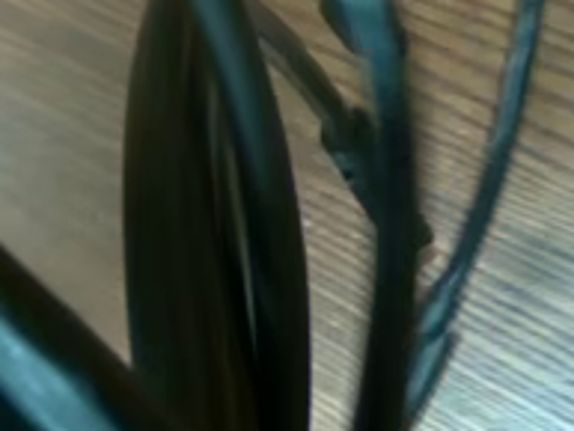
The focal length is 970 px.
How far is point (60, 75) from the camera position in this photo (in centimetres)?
31.7

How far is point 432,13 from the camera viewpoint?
9.48 inches

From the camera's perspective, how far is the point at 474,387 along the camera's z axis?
256 millimetres

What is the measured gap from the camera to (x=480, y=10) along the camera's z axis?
23.4 centimetres

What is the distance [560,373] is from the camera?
24.1 cm

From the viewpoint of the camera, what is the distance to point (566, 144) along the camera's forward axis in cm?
22.8

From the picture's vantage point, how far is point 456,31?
0.238 metres

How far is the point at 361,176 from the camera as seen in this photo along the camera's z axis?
255 mm

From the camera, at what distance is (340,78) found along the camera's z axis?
0.259m
